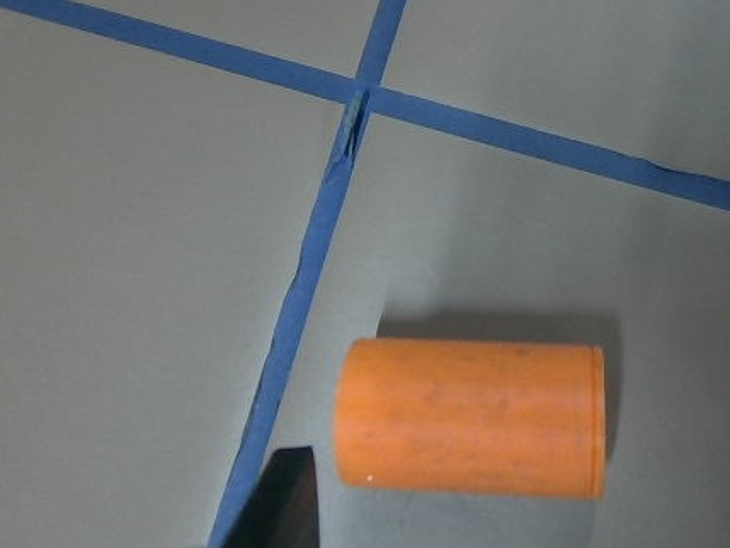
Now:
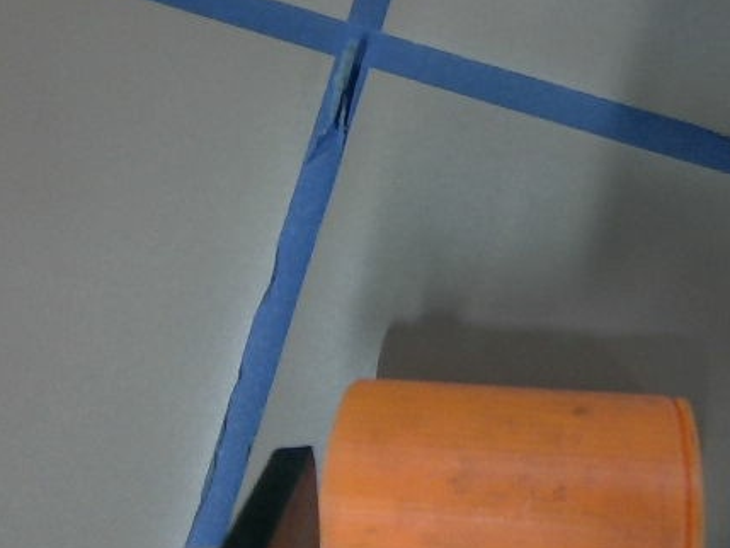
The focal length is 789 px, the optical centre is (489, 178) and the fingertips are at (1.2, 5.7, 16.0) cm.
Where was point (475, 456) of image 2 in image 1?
[444, 381]
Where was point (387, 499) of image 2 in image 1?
[380, 413]
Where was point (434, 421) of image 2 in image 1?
[415, 359]
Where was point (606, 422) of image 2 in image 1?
[539, 358]
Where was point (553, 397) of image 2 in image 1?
[504, 344]
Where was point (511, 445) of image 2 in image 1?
[470, 373]
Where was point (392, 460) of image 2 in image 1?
[383, 387]
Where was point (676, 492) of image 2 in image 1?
[586, 403]
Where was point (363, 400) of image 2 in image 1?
[363, 349]
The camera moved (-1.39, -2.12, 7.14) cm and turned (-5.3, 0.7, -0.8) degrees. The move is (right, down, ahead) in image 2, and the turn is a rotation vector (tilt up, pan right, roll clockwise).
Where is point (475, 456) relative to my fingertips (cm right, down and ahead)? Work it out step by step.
Same point in image 1: (444, 381)
Lens distortion: small
With the camera's turn undone = (444, 381) rotated by (5.3, -0.7, 0.8) degrees = (433, 304)
Disparity in y = 304 − 456 = -152 px
Pixels from centre = 304 − 178 = 126 px
Depth = (focal length × move down − pixels from centre × move ahead) / disparity = (789 × (-2.12) − 126 × 7.14) / (-152) = (-1672.68 − 899.64) / (-152) = -2572.32 / (-152) = 16.9 cm
Right of the camera = (x − centre x) × depth / focal length = (475 − 489) × 16.9 / 789 = -0.3 cm
Down from the camera = (y − centre y) × depth / focal length = (456 − 178) × 16.9 / 789 = 6.0 cm
Offset = (right, down, depth) − fingertips = (-0.3, 6.0, 16.9) − (1.2, 5.7, 16.0) = (-1.5, 0.3, 0.9) cm
Between the fingers? maybe
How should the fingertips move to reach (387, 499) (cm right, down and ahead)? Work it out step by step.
Same point in image 1: (380, 413)
Lens distortion: small
With the camera's turn undone = (380, 413) rotated by (5.3, -0.7, 0.8) degrees = (370, 334)
Disparity in y = 334 − 499 = -165 px
Pixels from centre = 334 − 178 = 156 px
Depth = (focal length × move down − pixels from centre × move ahead) / disparity = (789 × (-2.12) − 156 × 7.14) / (-165) = (-1672.68 − 1113.84) / (-165) = -2786.52 / (-165) = 16.9 cm
Right of the camera = (x − centre x) × depth / focal length = (387 − 489) × 16.9 / 789 = -2.2 cm
Down from the camera = (y − centre y) × depth / focal length = (499 − 178) × 16.9 / 789 = 6.9 cm
Offset = (right, down, depth) − fingertips = (-2.2, 6.9, 16.9) − (1.2, 5.7, 16.0) = (-3.4, 1.2, 0.9) cm
Between the fingers? maybe
